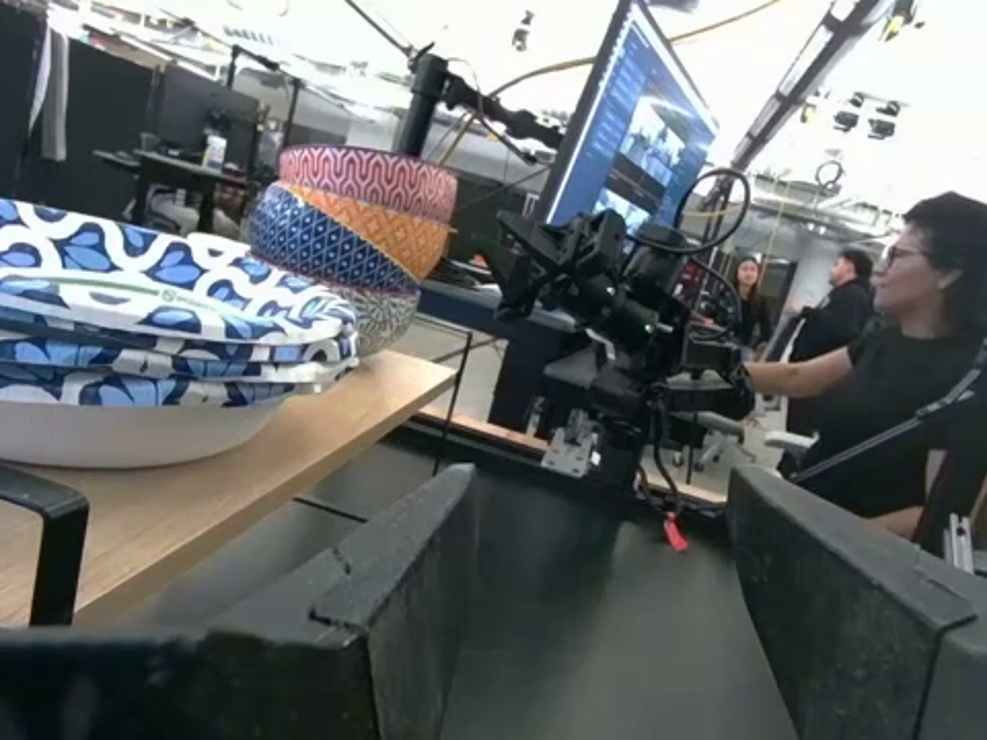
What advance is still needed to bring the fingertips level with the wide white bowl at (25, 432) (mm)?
about 79 mm

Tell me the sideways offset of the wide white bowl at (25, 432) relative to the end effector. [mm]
163 mm to the left

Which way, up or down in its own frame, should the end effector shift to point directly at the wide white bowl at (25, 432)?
down

